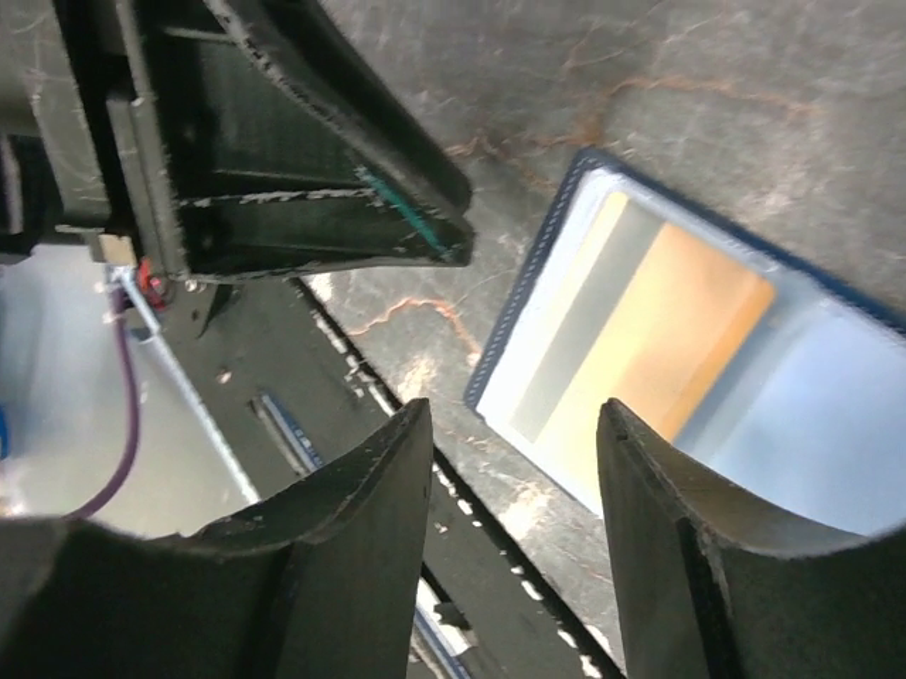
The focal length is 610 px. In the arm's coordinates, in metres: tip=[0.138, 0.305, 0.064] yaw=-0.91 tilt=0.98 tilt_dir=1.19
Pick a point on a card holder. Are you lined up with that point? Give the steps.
Card holder: at (667, 317)
Going straight down, the gripper lands at: (607, 385)
Error right in the image ~ 0.019 m
Error up in the image ~ 0.022 m
Image right, in the arm's axes = (cos(yaw), sin(yaw)) = (cos(-0.91), sin(-0.91)) = (0.614, -0.790)
Image up, in the arm's axes = (-sin(yaw), cos(yaw)) = (0.790, 0.614)
Move = error right * image right + error up * image up = 0.019 * (0.614, -0.790) + 0.022 * (0.790, 0.614) = (0.029, -0.002) m
Goal = tip + move = (0.138, 0.305) + (0.029, -0.002) = (0.167, 0.303) m
Distance to move = sqrt(0.029**2 + (-0.002)**2) = 0.029 m
Lined up (within 0.02 m)? 0.029 >= 0.02, so no
